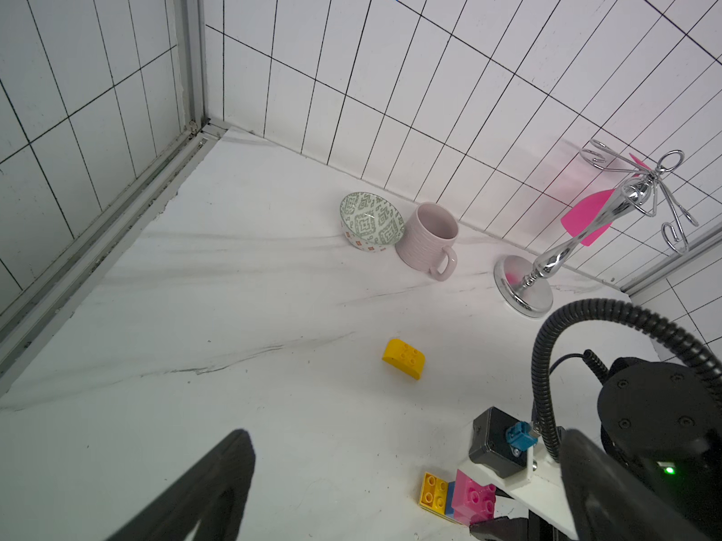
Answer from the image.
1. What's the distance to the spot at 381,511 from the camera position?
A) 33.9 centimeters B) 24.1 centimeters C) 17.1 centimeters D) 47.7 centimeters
A)
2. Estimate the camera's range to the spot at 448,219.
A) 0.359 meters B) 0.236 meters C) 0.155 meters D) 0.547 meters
D)
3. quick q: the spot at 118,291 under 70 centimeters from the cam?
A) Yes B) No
A)
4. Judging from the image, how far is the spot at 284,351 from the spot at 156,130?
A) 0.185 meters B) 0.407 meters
B)
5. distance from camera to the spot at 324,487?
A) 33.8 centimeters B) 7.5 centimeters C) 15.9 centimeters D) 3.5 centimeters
A)
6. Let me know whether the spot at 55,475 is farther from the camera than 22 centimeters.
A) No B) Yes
B)
